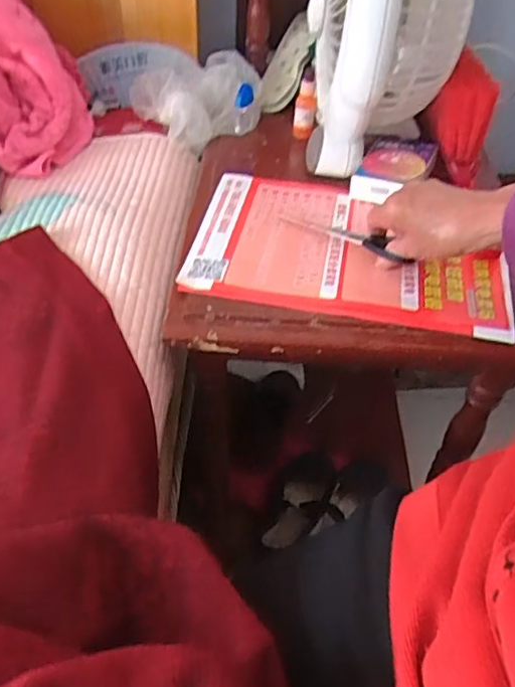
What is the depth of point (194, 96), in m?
0.70
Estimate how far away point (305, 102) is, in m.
0.68
